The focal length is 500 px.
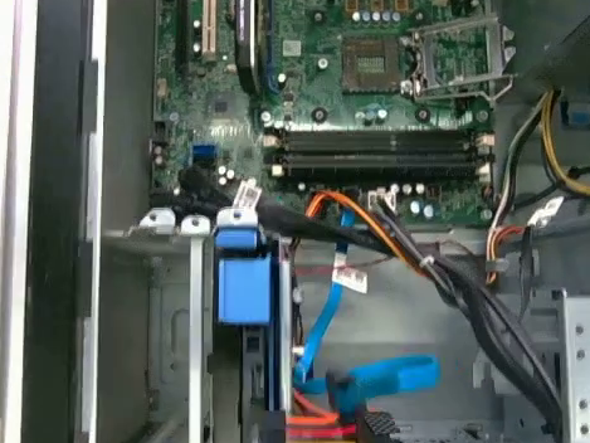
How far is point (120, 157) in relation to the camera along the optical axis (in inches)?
11.00

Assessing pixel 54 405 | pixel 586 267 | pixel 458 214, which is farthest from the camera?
pixel 458 214

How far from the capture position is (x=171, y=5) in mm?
376

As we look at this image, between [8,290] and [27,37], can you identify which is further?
[27,37]

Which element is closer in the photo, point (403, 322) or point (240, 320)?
point (240, 320)

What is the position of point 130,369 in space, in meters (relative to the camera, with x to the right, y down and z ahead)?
(-0.102, 0.091, 0.303)

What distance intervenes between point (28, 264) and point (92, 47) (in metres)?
0.095

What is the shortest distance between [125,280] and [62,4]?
159 millimetres

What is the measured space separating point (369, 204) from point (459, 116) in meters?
0.100

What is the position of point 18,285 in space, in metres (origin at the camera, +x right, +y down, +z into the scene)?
(-0.207, 0.047, 0.367)

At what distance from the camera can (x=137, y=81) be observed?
32.1 centimetres

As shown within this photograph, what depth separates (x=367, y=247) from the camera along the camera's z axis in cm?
30.4

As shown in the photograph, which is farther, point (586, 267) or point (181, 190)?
point (181, 190)

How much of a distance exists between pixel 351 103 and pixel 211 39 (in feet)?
0.358

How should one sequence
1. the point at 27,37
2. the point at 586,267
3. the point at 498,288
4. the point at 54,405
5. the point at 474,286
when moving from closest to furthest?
the point at 54,405 → the point at 586,267 → the point at 474,286 → the point at 498,288 → the point at 27,37

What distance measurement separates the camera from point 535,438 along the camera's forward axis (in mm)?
301

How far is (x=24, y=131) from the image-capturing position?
383 mm

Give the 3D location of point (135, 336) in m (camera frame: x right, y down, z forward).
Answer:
(-0.104, 0.075, 0.321)

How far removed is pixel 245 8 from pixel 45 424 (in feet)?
0.803

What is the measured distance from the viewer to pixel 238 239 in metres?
0.209

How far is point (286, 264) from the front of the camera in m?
0.223

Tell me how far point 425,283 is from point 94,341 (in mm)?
247

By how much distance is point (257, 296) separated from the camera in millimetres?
210
